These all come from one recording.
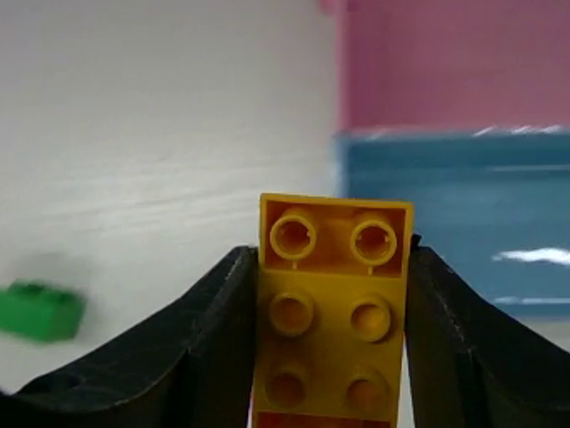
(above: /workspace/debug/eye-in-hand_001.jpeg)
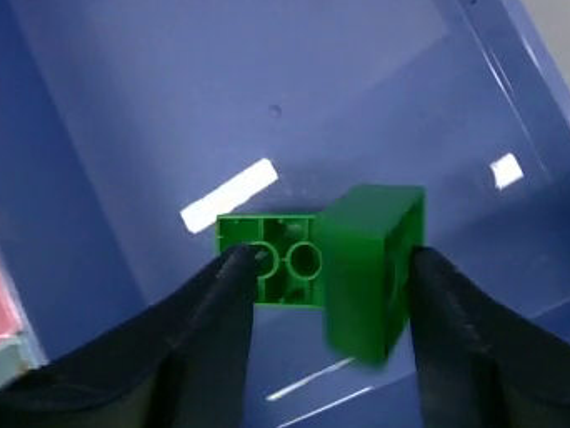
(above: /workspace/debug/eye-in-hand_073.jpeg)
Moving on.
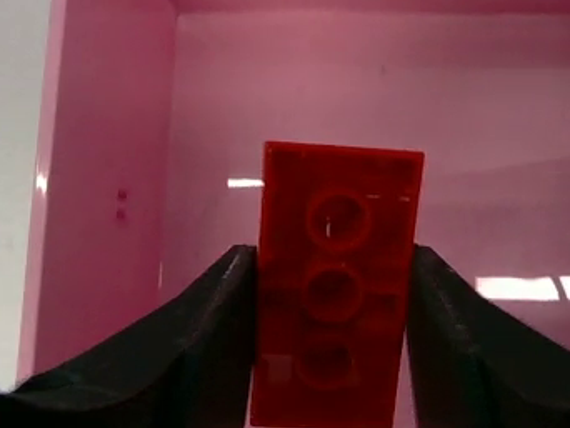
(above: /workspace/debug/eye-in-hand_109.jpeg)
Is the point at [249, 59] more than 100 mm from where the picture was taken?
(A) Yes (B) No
A
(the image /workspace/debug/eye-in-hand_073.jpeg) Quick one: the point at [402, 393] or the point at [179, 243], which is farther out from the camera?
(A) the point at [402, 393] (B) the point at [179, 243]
B
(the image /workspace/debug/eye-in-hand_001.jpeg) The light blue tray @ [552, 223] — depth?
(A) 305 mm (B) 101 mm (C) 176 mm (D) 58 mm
A
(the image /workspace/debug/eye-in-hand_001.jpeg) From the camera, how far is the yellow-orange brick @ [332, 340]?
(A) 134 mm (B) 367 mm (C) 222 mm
A
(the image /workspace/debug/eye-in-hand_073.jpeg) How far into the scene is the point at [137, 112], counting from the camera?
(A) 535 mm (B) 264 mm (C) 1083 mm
B
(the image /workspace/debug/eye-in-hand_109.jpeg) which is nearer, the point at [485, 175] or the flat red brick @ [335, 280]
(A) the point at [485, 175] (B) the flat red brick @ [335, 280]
B
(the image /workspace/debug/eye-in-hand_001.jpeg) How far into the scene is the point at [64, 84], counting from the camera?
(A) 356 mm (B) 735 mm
A
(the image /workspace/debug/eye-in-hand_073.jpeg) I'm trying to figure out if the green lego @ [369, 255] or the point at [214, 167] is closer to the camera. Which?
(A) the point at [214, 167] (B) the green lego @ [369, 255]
B
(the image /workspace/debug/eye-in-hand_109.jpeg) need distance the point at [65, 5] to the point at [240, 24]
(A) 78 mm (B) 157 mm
A
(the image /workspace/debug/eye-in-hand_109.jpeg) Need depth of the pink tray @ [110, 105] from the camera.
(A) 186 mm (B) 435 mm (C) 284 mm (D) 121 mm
A
